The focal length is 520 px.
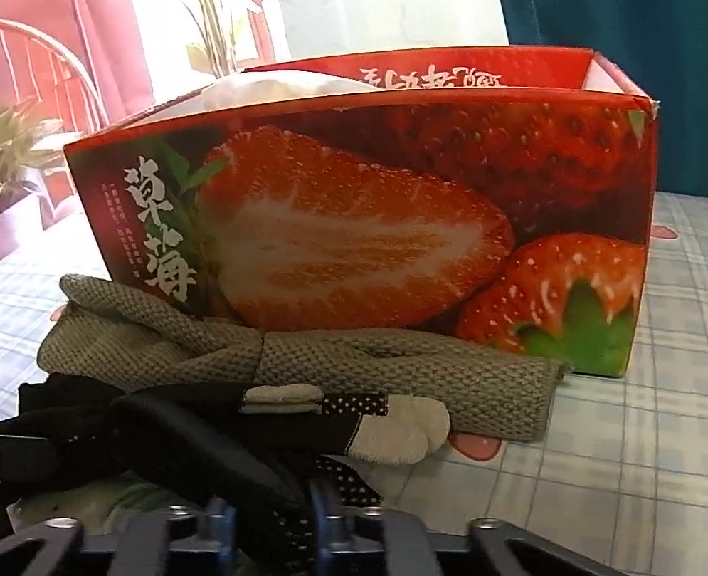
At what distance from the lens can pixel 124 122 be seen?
32.1 centimetres

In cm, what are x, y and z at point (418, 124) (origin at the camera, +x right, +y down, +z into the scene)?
(2.7, -6.6, 20.6)

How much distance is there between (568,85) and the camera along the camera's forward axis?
0.366 m

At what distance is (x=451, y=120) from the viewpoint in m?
0.200

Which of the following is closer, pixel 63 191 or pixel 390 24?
pixel 63 191

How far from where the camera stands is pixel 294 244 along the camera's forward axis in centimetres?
25.8

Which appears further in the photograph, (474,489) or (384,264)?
(384,264)

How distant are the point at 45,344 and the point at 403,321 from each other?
0.713 feet

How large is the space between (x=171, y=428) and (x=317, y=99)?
0.476ft

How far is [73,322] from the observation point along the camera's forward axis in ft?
0.985

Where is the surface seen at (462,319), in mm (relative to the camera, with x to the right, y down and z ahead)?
(51, 14, 247)

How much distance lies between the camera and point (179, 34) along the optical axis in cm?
77.8

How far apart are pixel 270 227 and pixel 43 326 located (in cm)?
23.0

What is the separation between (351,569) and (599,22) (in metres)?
0.505

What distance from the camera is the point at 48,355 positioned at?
28.5cm

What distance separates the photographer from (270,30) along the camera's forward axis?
98.8cm

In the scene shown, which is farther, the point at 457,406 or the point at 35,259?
the point at 35,259
